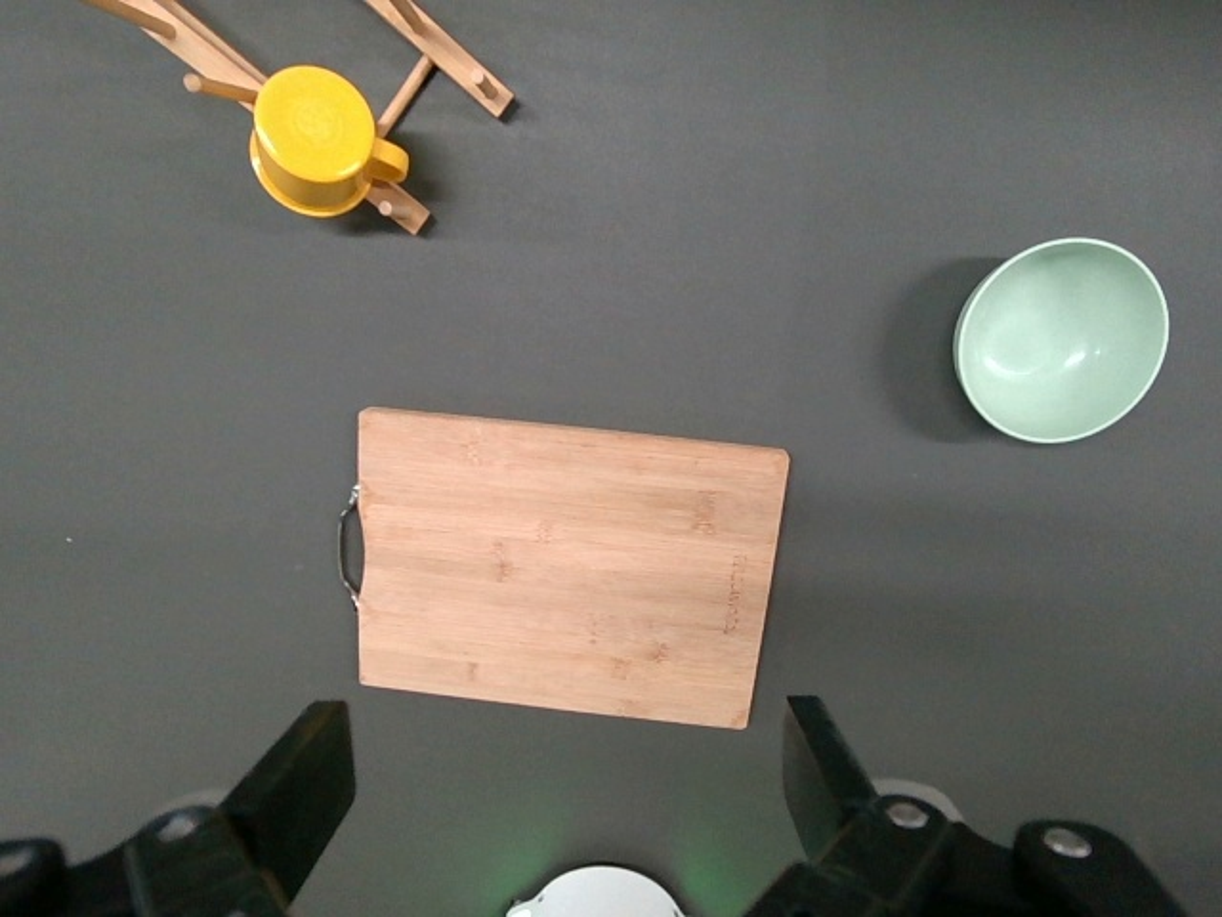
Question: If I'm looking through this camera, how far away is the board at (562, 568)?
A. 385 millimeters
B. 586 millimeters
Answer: B. 586 millimeters

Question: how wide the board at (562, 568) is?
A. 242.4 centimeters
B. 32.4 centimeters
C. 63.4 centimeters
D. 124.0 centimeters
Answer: B. 32.4 centimeters

